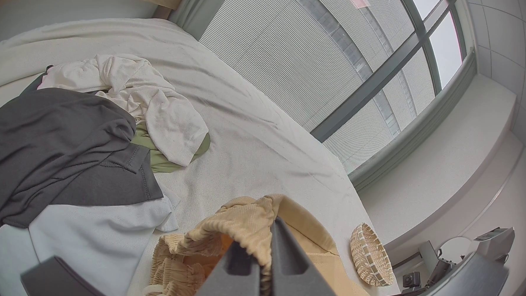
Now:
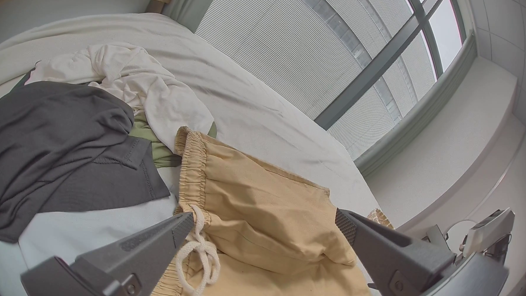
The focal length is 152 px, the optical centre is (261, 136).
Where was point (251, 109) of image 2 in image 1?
[246, 121]
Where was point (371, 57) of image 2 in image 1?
[372, 70]
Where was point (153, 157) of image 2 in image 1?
[151, 163]
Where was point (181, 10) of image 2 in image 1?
[187, 16]
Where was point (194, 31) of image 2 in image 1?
[198, 38]
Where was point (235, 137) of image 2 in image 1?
[227, 147]
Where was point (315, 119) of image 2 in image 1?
[311, 131]
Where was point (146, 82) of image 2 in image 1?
[148, 94]
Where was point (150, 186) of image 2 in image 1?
[146, 188]
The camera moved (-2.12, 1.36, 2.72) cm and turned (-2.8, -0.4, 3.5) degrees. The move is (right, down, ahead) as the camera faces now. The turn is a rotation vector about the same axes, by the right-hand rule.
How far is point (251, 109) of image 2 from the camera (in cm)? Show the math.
Match in image 1: (246, 121)
Lens distortion: small
With the camera's turn undone = (246, 121) rotated by (2.8, 0.4, -3.5) degrees = (246, 114)
Disparity in x = 246 - 251 = -5 px, too small to triangulate
Estimated depth ≈ 53.4 cm
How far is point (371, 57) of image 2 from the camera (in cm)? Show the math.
Match in image 1: (372, 70)
Lens distortion: too large to triangulate
Estimated depth ≈ 111.7 cm
